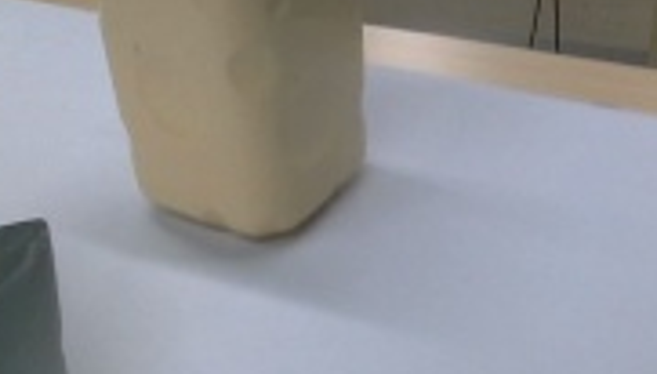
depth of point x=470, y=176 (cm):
34.6
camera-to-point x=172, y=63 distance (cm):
28.0
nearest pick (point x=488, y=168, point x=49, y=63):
point x=488, y=168
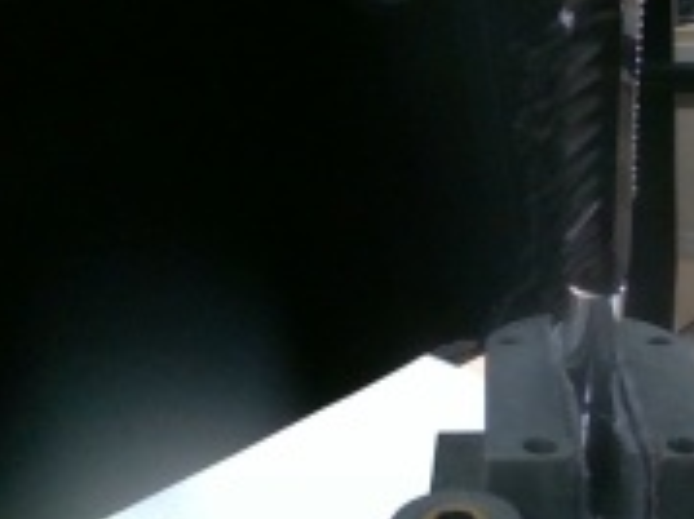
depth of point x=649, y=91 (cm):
125.2
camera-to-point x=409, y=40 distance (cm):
156.1
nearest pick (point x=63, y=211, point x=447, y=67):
point x=63, y=211
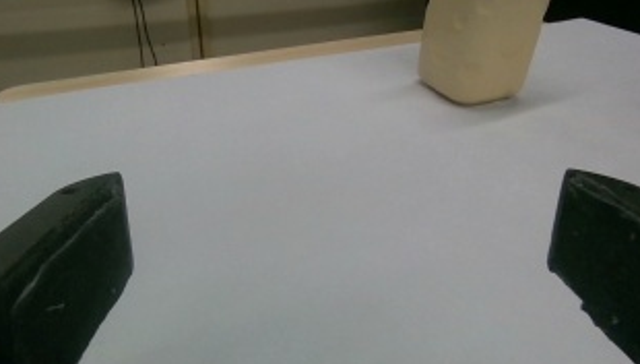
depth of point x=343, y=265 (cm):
25.0
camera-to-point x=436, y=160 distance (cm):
34.1
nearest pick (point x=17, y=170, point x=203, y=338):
point x=203, y=338
